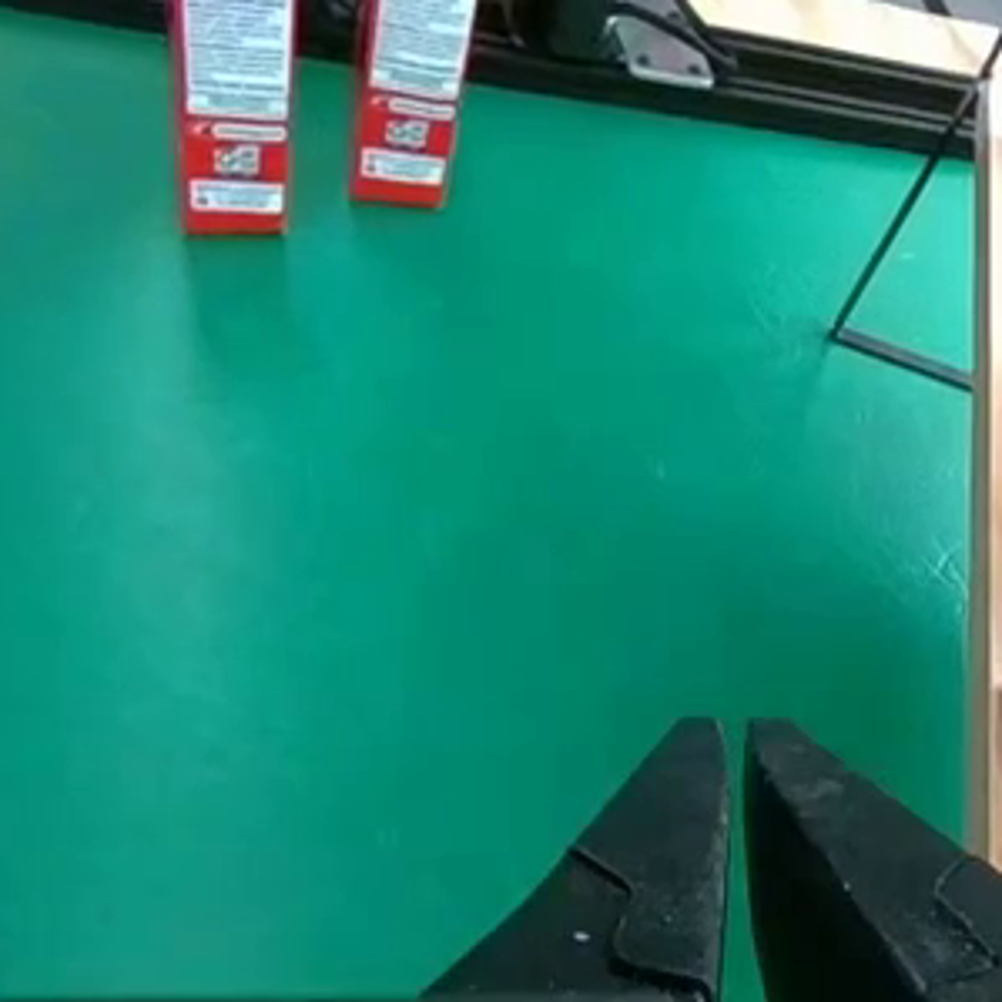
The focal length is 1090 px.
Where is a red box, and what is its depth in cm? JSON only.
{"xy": [229, 41], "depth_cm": 39.5}
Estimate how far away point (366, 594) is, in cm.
39.0
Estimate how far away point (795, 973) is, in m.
0.082
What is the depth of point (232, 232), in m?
0.468
